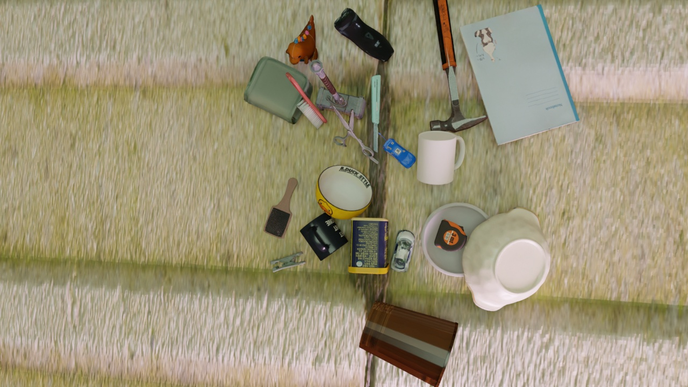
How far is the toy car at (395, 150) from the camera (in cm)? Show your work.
Edge pixels: (378, 133), (414, 163)
Real size across the view ≈ 9.6 cm
Size in the image = sqrt((414 - 378)^2 + (163 - 133)^2) = 47 px
Focal length ≈ 490 px
Depth = focal length * real size / size in the image = 490 * 9.6 / 47 = 100.1 cm
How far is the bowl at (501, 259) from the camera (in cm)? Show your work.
Edge pixels: (464, 277), (548, 244)
Real size across the view ≈ 17.6 cm
Size in the image = sqrt((548 - 464)^2 + (277 - 244)^2) = 90 px
Depth = focal length * real size / size in the image = 490 * 17.6 / 90 = 95.8 cm
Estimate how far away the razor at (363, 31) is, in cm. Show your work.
Edge pixels: (339, 16), (390, 58)
Real size across the view ≈ 13.8 cm
Size in the image = sqrt((390 - 339)^2 + (58 - 16)^2) = 66 px
Depth = focal length * real size / size in the image = 490 * 13.8 / 66 = 102.5 cm
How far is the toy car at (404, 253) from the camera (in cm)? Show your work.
Edge pixels: (407, 230), (398, 271)
Real size across the view ≈ 9.0 cm
Size in the image = sqrt((407 - 398)^2 + (271 - 230)^2) = 42 px
Depth = focal length * real size / size in the image = 490 * 9.0 / 42 = 105.0 cm
